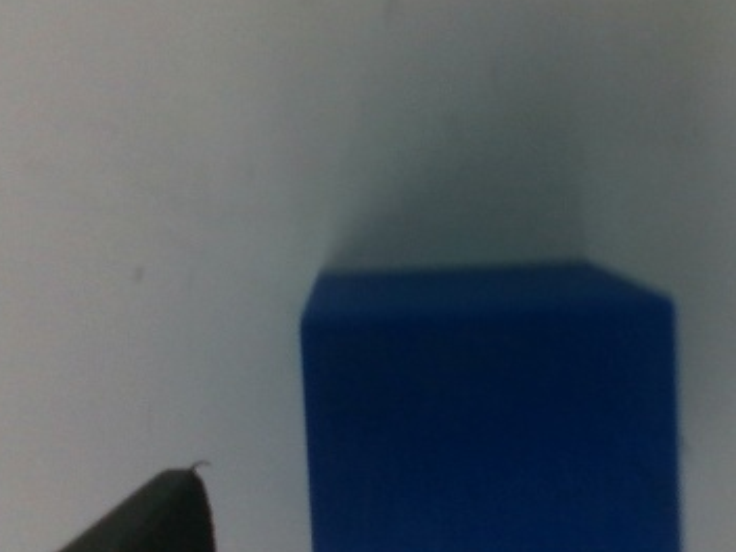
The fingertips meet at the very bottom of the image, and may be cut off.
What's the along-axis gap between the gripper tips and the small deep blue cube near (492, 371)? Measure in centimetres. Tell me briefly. About 2.0 centimeters, forward only.
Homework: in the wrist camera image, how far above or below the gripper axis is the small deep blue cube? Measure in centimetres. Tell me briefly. 1.3 centimeters up in the tool frame.
